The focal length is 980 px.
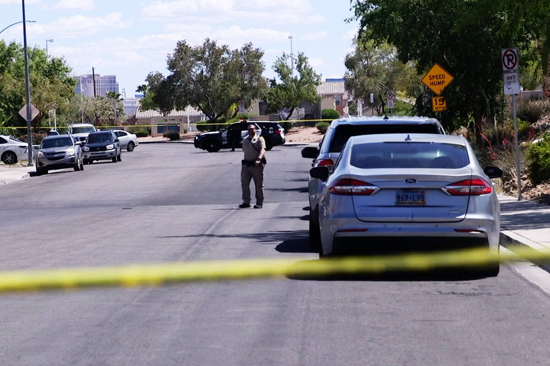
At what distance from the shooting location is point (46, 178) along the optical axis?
128 feet

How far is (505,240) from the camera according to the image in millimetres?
13625

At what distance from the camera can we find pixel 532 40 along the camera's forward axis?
30703 millimetres

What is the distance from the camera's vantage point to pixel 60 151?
138 feet

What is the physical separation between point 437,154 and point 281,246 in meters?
3.80

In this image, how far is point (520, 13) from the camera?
1600 centimetres

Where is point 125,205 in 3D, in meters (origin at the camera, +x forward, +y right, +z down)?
(24.58, -3.76, 0.57)

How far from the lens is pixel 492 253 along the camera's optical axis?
34.3ft

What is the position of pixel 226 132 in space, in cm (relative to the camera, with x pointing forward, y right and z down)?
(5750, -287, -295)

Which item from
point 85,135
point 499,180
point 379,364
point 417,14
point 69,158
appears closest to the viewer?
point 379,364

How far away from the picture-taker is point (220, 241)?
14.8 meters

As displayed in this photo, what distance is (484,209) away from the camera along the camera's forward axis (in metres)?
10.3

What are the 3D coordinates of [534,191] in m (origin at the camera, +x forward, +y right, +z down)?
(20.89, 5.55, 0.19)

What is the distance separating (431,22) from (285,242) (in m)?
17.9

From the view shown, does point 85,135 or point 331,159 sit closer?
point 331,159

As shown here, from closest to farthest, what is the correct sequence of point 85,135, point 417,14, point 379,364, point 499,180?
point 379,364 < point 499,180 < point 417,14 < point 85,135

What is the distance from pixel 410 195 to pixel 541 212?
7.41 meters

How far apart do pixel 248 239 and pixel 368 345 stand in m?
7.76

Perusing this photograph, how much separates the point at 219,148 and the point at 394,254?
155 ft

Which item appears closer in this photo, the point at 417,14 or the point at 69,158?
the point at 417,14

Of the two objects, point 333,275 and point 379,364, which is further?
point 333,275

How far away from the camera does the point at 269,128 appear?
57.3 metres

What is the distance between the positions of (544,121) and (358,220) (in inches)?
1072
